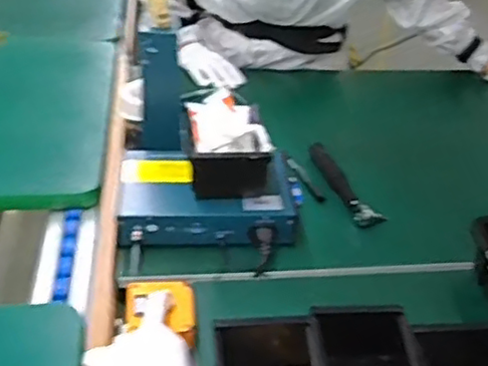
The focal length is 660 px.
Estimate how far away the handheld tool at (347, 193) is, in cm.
101.3
